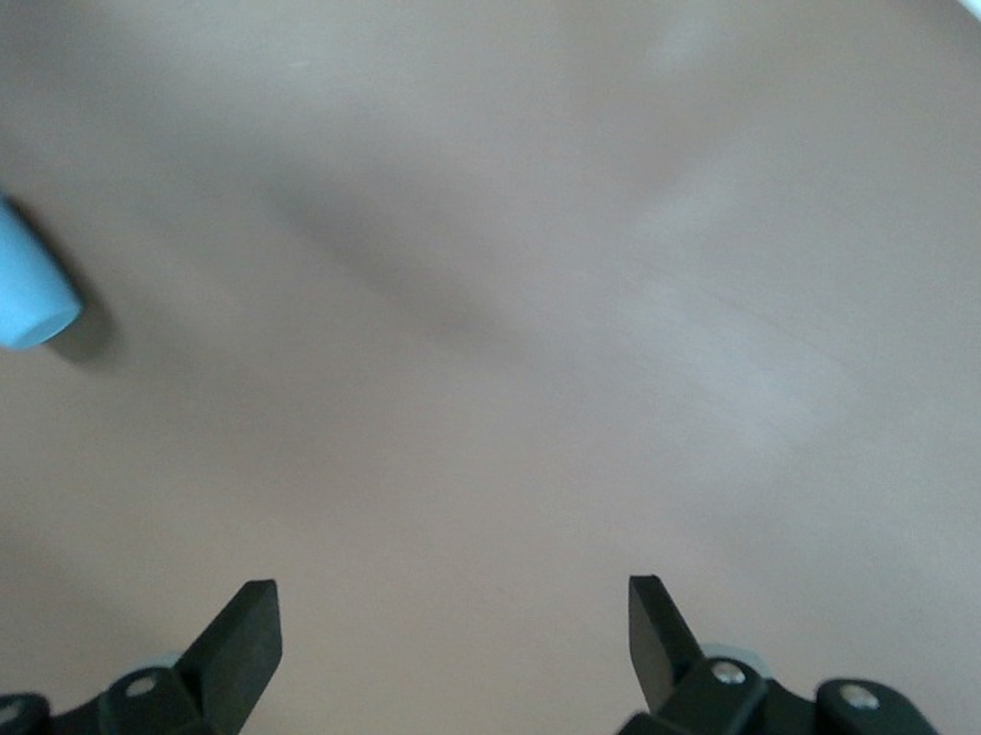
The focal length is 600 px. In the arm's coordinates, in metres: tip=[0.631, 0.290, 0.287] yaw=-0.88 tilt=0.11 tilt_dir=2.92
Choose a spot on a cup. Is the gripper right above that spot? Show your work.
Cup: at (39, 299)
Where the gripper would land: (508, 381)
Gap right in the image ~ -0.328 m
Gap up in the image ~ 0.065 m
Image right, in the arm's axes = (cos(yaw), sin(yaw)) = (cos(-0.88), sin(-0.88)) = (0.637, -0.771)
Image up, in the arm's axes = (-sin(yaw), cos(yaw)) = (0.771, 0.637)
Move = gap right * image right + gap up * image up = -0.328 * (0.637, -0.771) + 0.065 * (0.771, 0.637) = (-0.159, 0.294) m
Goal = tip + move = (0.631, 0.290) + (-0.159, 0.294) = (0.472, 0.584) m
Distance to move = sqrt((-0.159)**2 + 0.294**2) = 0.334 m
Lined up (within 0.02 m)? 0.334 >= 0.02, so no
